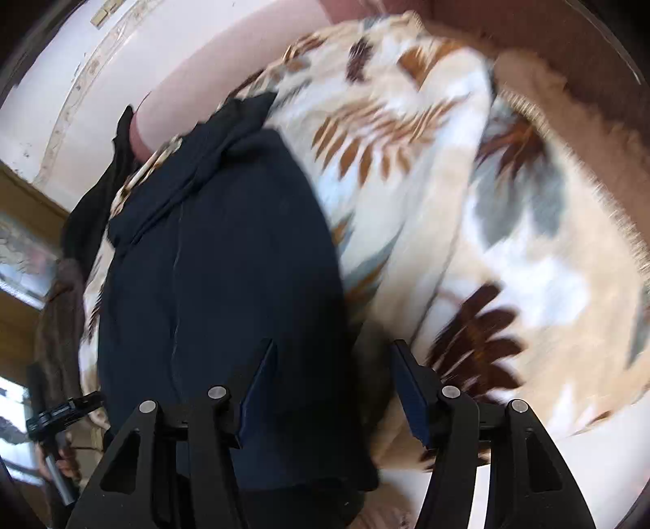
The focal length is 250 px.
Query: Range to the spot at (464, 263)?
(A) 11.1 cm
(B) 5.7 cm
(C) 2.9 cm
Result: A
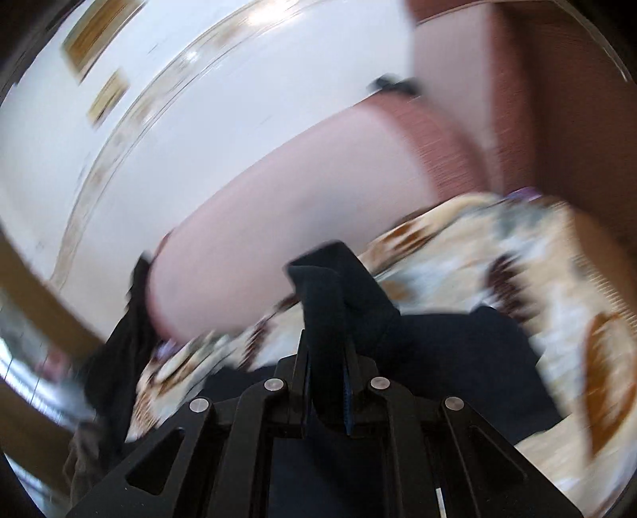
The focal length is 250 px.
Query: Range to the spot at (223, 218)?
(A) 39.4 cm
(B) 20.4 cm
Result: A
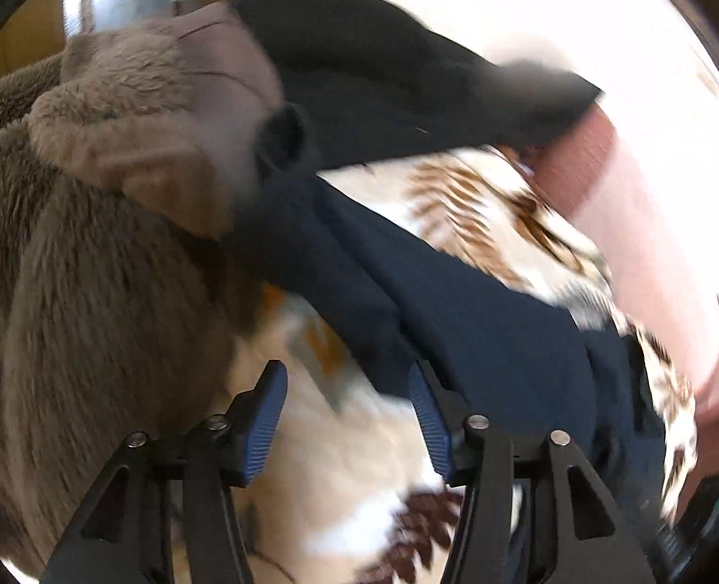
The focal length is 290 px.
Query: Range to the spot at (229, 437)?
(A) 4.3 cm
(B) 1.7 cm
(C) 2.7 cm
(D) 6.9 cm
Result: D
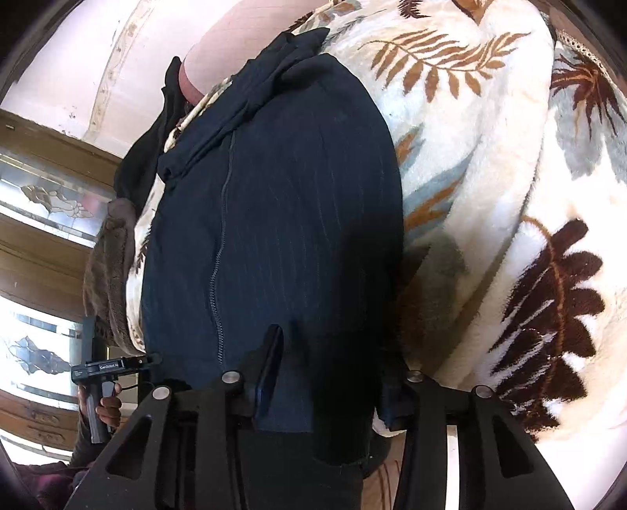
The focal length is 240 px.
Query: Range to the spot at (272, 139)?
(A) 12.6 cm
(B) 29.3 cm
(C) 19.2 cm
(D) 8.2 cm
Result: C
